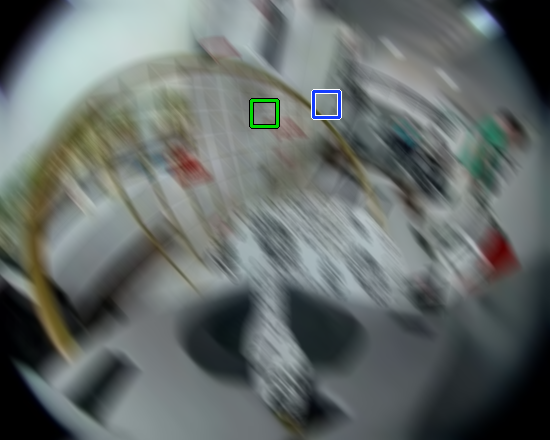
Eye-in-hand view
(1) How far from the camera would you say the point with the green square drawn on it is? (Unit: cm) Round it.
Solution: 47 centimeters.
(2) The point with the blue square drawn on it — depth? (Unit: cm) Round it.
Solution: 104 centimeters.
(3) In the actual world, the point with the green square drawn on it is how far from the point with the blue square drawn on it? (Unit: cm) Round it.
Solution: 114 centimeters.
